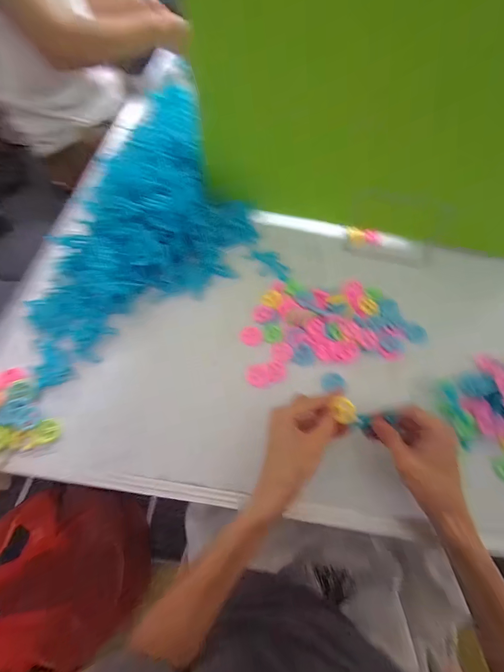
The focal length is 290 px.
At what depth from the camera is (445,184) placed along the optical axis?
586 millimetres

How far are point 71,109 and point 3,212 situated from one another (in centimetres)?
39.2

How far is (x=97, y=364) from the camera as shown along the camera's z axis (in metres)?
0.407

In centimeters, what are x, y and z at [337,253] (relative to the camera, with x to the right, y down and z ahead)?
(14.6, -14.1, 49.6)

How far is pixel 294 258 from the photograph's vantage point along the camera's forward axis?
0.494 metres

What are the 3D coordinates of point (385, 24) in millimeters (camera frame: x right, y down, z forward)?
(273, -636, 592)

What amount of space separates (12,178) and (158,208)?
0.872 m

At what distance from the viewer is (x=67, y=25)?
24.29 inches

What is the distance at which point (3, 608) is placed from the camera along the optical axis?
1.718 feet

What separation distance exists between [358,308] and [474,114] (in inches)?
16.64

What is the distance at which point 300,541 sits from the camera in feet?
1.418

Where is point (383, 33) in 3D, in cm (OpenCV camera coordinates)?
(27.3, -62.6, 60.0)

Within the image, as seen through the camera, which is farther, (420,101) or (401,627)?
(420,101)

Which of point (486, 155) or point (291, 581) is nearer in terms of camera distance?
point (291, 581)

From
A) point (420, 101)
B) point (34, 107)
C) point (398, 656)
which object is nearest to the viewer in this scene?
point (398, 656)

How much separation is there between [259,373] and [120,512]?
0.556 meters

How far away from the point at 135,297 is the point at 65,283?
4.25 inches

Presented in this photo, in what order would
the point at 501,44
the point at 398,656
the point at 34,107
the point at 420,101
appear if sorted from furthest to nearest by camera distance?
the point at 34,107, the point at 420,101, the point at 501,44, the point at 398,656

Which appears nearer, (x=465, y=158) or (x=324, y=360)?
(x=324, y=360)

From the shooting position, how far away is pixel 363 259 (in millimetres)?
485

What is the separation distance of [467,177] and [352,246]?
0.271 metres

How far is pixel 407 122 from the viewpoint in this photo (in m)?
0.623

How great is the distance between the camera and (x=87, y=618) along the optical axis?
1.820 feet
